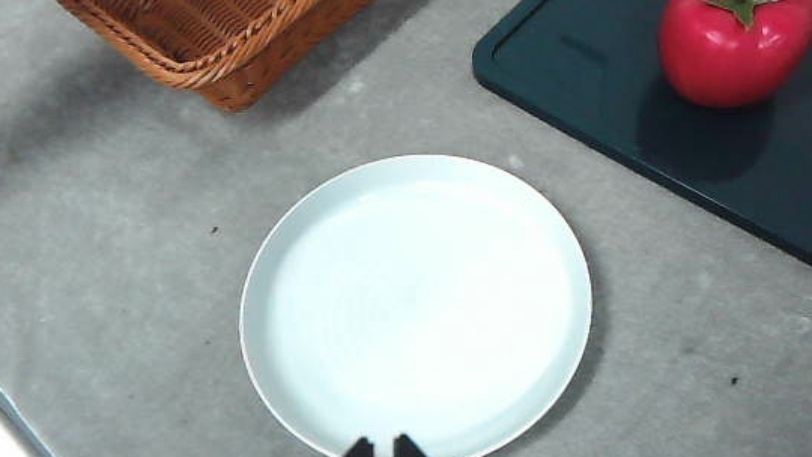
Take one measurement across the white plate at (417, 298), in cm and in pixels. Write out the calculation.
Real size ≈ 18.4 cm
Edge pixels: (241, 311), (590, 311)
Apparent size = 590 − 241 = 349 px
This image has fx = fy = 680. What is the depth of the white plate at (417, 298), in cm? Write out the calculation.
Depth = focal length × real size ÷ apparent size = 680 × 18.4 ÷ 349 = 35.9 cm
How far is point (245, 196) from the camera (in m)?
0.431
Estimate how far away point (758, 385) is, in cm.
32.5
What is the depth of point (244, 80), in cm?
44.0
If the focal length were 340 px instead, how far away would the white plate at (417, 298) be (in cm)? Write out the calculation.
Depth = focal length × real size ÷ apparent size = 340 × 18.4 ÷ 349 = 17.9 cm
